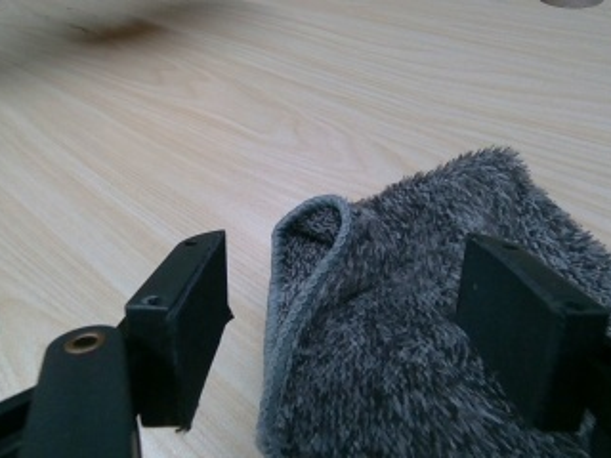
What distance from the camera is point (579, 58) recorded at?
28.3 cm

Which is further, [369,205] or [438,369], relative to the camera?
[369,205]

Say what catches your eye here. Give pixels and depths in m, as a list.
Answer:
- cloth (413,325): 0.131 m

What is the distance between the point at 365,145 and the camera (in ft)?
0.78

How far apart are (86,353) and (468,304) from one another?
7.8 centimetres

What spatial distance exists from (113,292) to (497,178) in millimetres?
171

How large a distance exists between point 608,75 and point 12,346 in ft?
1.19

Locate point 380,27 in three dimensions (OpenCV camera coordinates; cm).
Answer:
(6.3, -16.7, 34.3)

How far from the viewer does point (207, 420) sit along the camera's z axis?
0.14 metres

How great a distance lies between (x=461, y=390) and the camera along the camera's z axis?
0.12 metres

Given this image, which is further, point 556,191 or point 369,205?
point 556,191

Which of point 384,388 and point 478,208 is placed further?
point 478,208

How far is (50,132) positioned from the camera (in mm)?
279

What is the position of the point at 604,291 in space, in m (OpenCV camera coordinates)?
(0.102, 0.021, 0.141)

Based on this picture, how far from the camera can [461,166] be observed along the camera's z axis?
0.548 feet

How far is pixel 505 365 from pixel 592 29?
336 millimetres

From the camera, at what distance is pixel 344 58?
31.2cm

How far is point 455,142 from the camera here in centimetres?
23.4
